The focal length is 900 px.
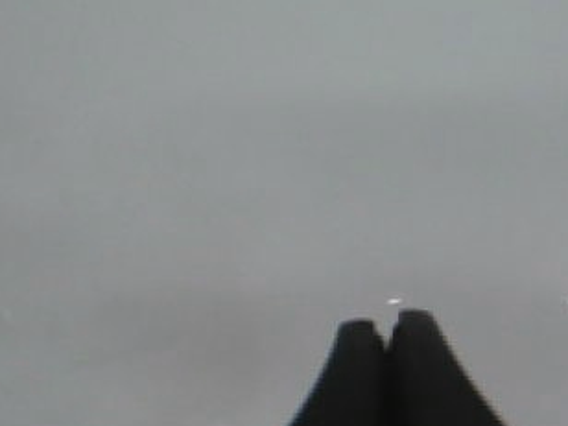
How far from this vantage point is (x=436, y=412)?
0.089 metres

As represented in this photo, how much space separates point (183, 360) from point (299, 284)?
0.155ft

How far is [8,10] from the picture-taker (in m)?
0.330

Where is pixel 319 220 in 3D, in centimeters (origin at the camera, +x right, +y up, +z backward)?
(1.2, -0.2, -30.5)

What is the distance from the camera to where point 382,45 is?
11.78 inches

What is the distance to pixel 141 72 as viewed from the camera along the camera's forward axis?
31.9 centimetres

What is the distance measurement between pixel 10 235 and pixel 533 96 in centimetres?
18.7

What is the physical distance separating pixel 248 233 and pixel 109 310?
0.180 feet

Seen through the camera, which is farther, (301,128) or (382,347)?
(301,128)

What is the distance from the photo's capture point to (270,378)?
1.016 ft

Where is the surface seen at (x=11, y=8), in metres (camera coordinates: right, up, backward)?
(-0.095, 0.073, -0.330)

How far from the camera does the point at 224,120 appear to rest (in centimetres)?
31.2

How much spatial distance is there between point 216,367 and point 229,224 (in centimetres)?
4.8

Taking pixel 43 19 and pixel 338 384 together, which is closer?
pixel 338 384

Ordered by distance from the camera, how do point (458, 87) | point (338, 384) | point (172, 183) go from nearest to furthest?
1. point (338, 384)
2. point (458, 87)
3. point (172, 183)

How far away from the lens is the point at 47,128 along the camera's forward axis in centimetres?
32.7

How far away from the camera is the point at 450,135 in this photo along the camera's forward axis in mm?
294

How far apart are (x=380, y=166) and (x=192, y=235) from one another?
0.069 m

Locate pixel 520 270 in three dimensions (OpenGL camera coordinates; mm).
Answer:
(77, -19, -290)

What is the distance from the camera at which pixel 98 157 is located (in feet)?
1.060

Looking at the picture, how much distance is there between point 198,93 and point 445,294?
0.356 ft

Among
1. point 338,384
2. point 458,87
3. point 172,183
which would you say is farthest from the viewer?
point 172,183

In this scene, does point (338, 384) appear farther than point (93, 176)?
No
